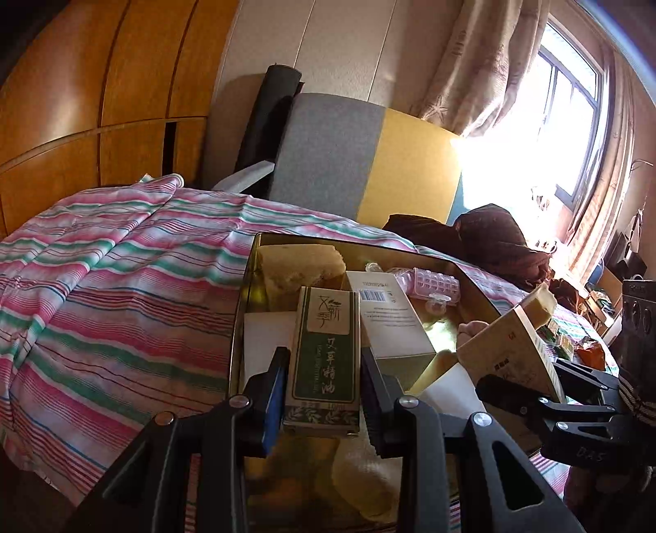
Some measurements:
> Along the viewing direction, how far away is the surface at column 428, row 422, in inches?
~2.6 in
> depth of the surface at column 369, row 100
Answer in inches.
~38.5 in
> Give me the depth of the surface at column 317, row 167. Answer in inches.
~36.6 in
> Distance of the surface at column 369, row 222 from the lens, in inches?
~39.5 in
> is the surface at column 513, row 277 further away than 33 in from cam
No
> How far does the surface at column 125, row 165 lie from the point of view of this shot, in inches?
~24.3 in
